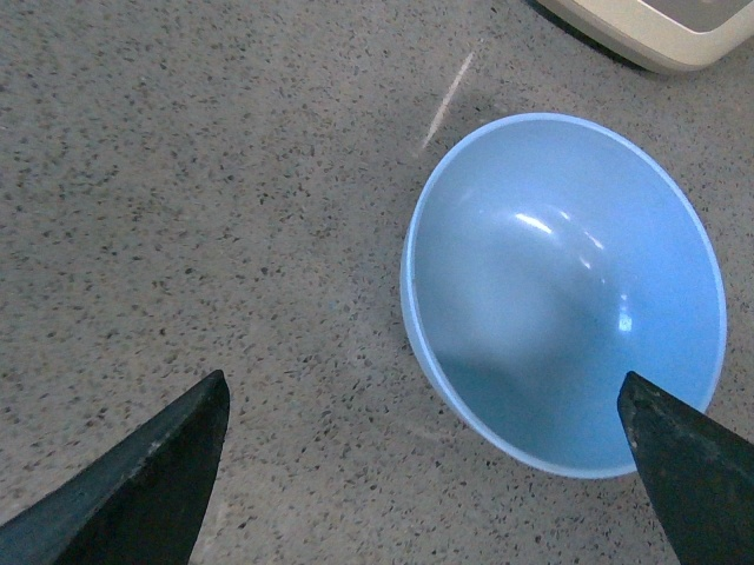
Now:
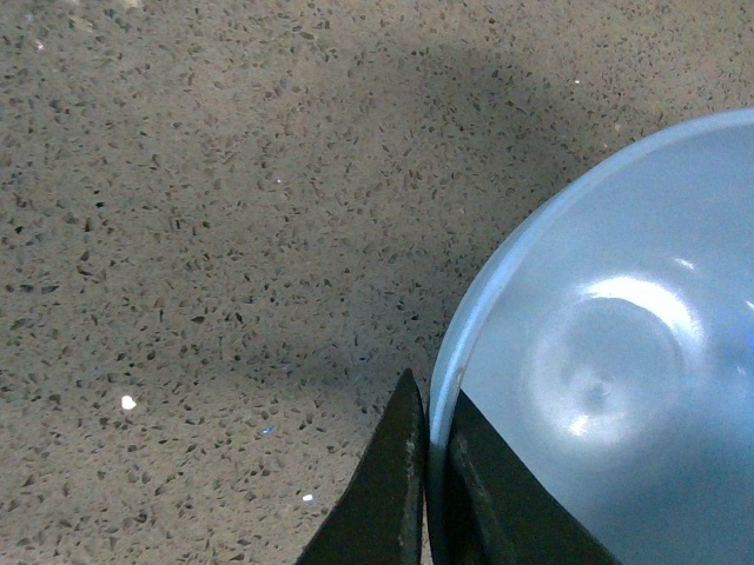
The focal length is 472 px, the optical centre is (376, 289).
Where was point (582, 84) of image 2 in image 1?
out of view
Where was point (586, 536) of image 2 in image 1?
on the gripper
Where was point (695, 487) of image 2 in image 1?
out of view
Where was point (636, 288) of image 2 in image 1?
out of view
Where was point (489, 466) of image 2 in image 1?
on the gripper
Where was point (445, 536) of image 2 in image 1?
on the gripper
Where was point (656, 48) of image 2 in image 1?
out of view
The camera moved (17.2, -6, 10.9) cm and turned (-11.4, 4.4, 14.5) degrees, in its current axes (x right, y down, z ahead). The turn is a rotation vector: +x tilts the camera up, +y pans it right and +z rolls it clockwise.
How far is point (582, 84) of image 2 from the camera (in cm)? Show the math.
Match in image 1: out of view, so can't triangulate
Depth by eye ≈ 19.3 cm
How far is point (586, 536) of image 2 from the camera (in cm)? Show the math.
Match in image 1: it moves with the camera, so can't triangulate
Depth by eye ≈ 6.0 cm
